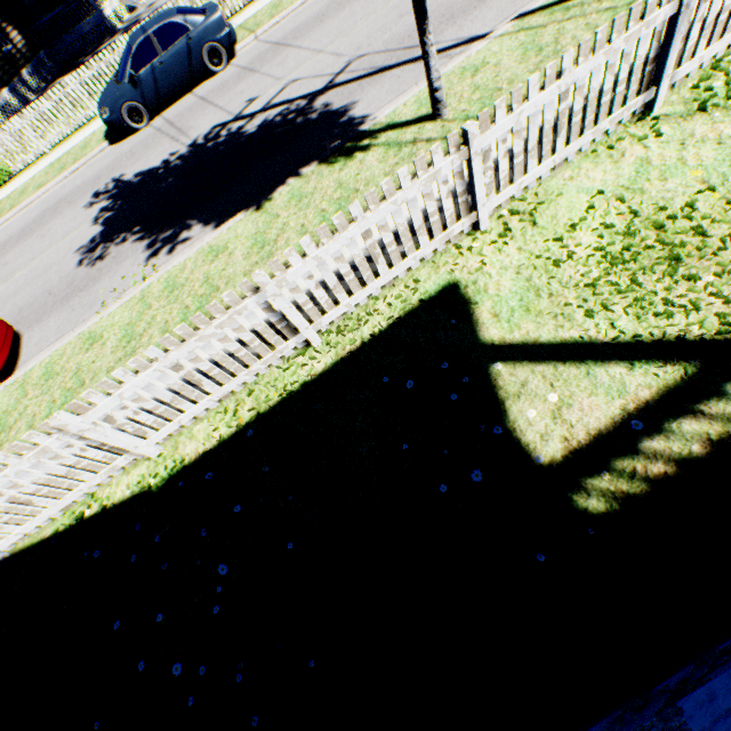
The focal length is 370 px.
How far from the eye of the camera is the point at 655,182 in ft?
13.1

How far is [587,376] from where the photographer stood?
3.30 metres

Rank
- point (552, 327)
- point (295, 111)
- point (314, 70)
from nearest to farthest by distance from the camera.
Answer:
point (552, 327)
point (295, 111)
point (314, 70)

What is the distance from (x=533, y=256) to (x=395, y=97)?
490cm

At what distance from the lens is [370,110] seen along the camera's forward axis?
699 centimetres

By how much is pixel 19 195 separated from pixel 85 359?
11.1m

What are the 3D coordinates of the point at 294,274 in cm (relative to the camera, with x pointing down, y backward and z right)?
(-94, -378, -74)

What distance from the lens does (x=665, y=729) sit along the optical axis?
151 cm

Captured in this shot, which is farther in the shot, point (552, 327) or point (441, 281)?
point (441, 281)

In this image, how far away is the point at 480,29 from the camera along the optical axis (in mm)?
6957

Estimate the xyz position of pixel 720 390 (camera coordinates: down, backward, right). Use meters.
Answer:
(0.19, -2.90, 2.81)

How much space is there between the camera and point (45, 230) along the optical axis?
10.3 m

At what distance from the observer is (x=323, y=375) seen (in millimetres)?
4375

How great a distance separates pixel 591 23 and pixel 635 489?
6.93 metres

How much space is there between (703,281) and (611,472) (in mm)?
2014

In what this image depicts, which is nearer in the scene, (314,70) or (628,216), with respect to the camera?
(628,216)

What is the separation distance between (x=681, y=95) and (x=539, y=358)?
3.97 meters

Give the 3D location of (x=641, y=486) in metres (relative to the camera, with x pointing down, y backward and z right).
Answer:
(0.92, -2.79, 2.10)

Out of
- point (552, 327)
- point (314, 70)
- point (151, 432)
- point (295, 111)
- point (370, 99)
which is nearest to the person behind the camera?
point (552, 327)

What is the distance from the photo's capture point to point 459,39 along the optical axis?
705 centimetres

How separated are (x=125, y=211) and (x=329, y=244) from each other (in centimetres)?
792

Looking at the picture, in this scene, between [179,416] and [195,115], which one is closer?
[179,416]

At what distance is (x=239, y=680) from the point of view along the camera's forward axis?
3.08 metres
